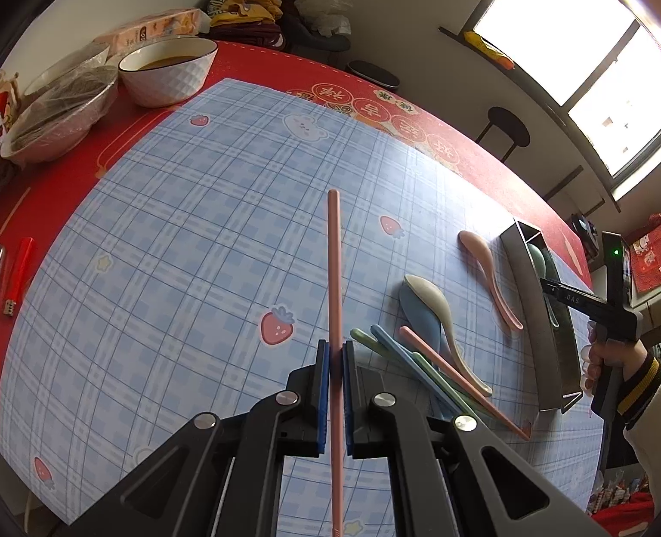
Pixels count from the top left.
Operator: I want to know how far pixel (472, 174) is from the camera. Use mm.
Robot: 406 mm
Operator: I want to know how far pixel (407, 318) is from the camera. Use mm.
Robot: 219 mm
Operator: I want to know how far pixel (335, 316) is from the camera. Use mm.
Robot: 125 mm
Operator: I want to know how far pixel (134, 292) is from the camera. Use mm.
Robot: 164 mm
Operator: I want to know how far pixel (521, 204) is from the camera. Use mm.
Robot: 441 mm
